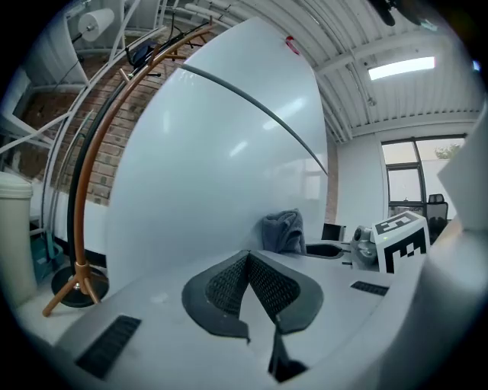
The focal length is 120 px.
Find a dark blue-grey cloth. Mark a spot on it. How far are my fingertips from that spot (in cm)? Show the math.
Where the fingertips would meet: pixel (255, 248), depth ~ 11.0 cm
Dark blue-grey cloth: pixel (282, 228), depth ~ 14.9 cm
Ahead = object depth - fingertip depth = 14.9 - 11.0 = 3.9 cm
Right of the fingertips ~ 3.9 cm
Down from the fingertips ~ -0.9 cm
Distance = sqrt(ahead**2 + right**2 + down**2) = sqrt(3.9**2 + 3.9**2 + (-0.9)**2) = 5.6 cm
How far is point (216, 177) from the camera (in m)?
0.138
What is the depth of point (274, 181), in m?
0.192
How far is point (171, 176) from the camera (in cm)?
11.0
